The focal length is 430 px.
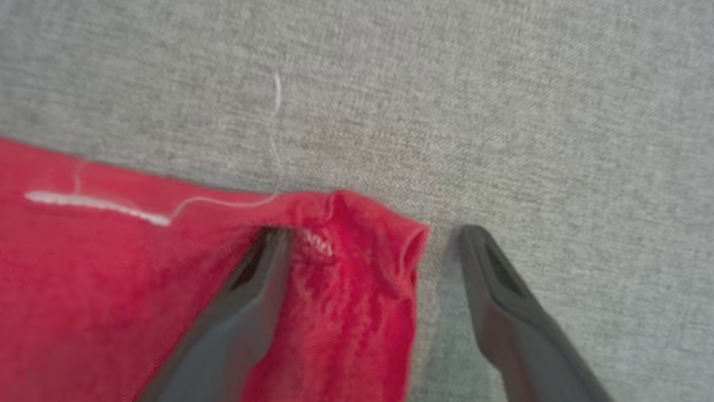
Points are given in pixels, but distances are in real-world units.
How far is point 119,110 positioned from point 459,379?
9.5cm

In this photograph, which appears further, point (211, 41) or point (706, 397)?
point (706, 397)

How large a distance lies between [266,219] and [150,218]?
24mm

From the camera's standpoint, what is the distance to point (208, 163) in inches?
3.55

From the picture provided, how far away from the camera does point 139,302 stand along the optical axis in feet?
0.284

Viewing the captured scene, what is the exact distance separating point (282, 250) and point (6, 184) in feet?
0.184

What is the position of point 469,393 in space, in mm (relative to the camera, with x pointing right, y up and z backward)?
(26, -45, -99)

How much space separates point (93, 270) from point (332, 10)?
75mm

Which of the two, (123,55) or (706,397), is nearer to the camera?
(123,55)

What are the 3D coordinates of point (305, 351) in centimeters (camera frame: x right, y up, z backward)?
(-1.1, -3.2, -9.1)

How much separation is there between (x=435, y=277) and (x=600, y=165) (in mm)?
51

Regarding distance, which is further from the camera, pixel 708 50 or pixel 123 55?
pixel 708 50

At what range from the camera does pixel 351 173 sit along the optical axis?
9.5 cm

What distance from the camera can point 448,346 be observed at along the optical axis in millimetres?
98

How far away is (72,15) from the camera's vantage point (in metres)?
0.086

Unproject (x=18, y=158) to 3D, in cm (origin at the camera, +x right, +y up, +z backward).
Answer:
(-6.7, 0.9, -8.3)

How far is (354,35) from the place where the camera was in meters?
0.096

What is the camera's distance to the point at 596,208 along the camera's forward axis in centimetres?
10.6

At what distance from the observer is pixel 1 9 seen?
0.084 metres

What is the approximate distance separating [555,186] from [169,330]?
0.093 m

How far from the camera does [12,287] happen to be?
0.082m
